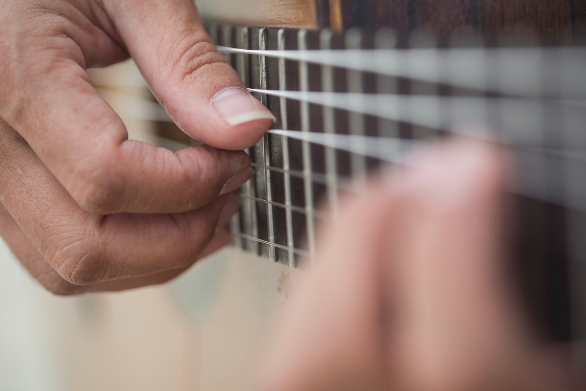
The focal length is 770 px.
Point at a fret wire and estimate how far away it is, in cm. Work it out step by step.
Location: (286, 155)
Opposite edges: (281, 28), (292, 266)
Span in pixels = sqrt((292 - 281)^2 + (266 - 28)^2) = 238 px
True span: about 5.8 cm
Distance = focal length * true span / span in pixels = 770 * 5.8 / 238 = 18.8 cm
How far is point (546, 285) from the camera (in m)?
0.18
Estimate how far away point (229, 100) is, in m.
0.17
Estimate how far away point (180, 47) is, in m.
0.18
